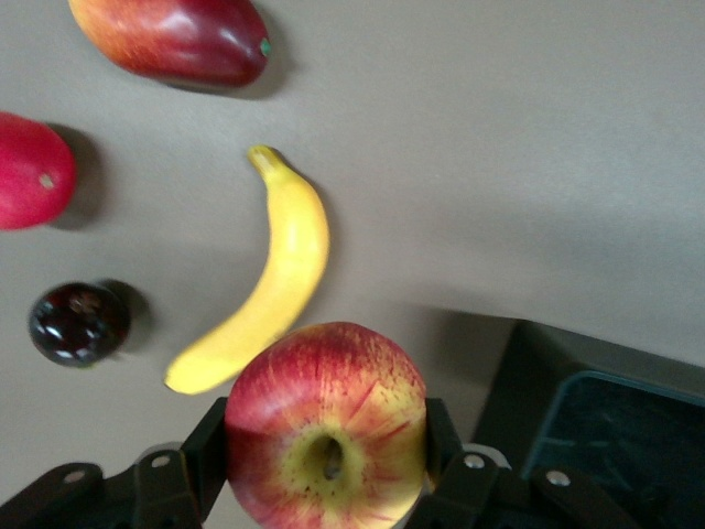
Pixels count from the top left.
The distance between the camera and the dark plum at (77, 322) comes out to 28.2cm.
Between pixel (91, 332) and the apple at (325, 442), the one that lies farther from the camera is pixel (91, 332).
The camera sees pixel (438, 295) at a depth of 31.4cm.
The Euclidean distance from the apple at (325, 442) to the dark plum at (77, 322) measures 22.9cm.
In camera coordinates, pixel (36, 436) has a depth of 36.5cm.
